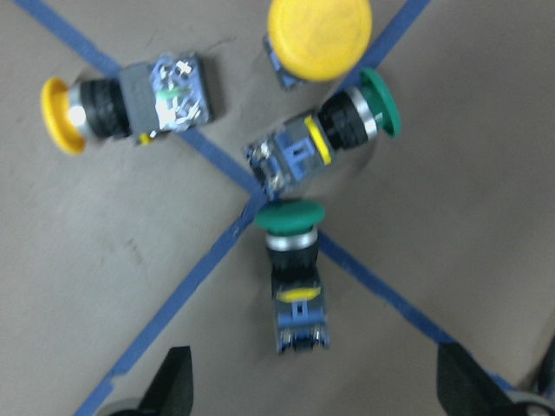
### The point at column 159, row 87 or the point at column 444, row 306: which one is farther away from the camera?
That's the point at column 444, row 306.

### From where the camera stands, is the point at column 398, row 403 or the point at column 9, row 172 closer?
I'd say the point at column 9, row 172.

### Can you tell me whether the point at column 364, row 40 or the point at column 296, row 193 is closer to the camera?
The point at column 364, row 40.

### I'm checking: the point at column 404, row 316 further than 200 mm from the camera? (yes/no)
yes

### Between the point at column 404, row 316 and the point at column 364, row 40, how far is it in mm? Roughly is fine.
The distance is about 181 mm.

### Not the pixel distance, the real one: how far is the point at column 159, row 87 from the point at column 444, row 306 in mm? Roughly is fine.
roughly 216 mm

